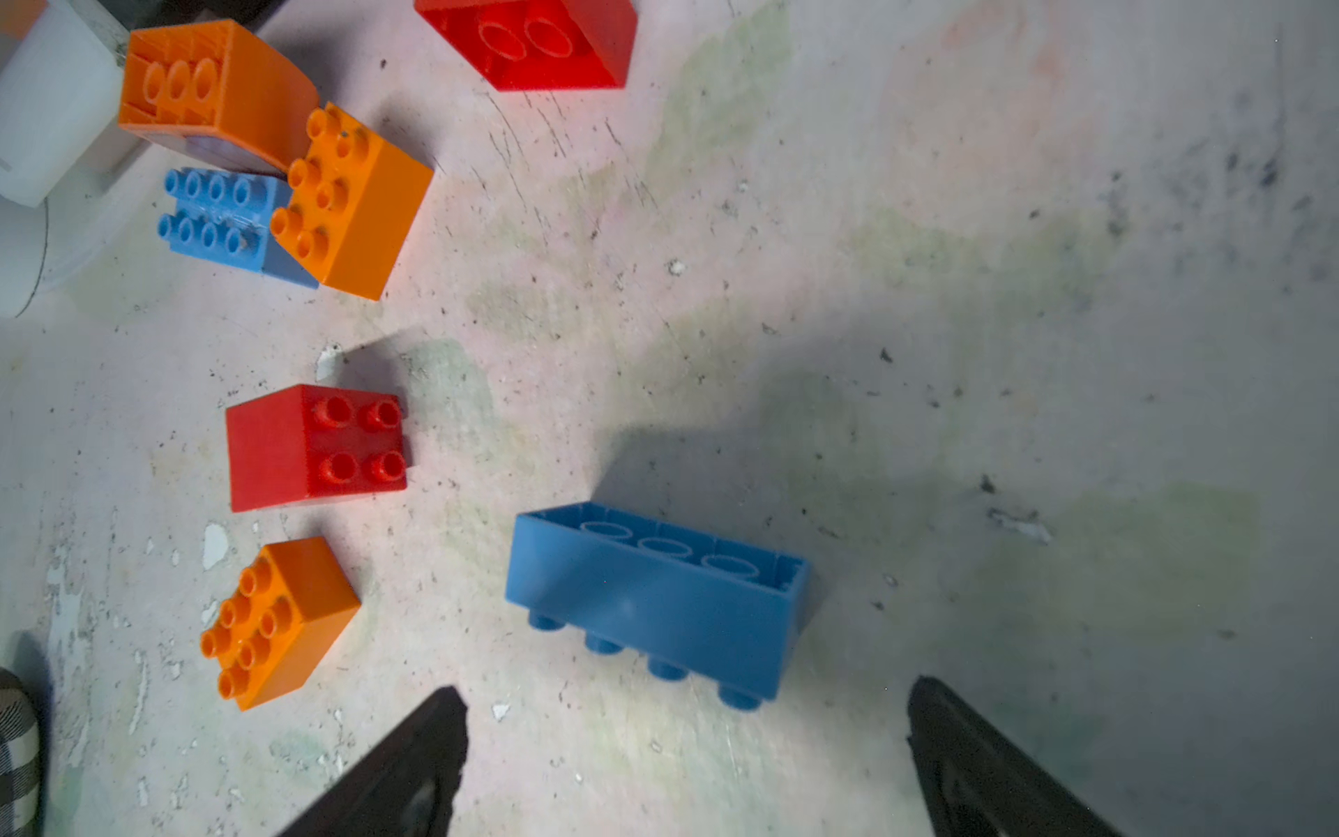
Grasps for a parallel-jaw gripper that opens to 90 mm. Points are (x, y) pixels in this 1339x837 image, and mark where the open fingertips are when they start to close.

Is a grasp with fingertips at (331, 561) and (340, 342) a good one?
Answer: Yes

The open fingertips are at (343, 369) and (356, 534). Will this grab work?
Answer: Yes

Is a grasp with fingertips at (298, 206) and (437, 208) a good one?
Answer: No

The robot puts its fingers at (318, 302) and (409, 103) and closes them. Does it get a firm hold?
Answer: Yes

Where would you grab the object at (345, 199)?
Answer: [[347, 335], [384, 88]]

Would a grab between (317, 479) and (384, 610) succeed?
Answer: No

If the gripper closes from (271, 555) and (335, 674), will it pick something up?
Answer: Yes

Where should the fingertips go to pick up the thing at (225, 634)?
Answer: [[253, 550], [356, 693]]

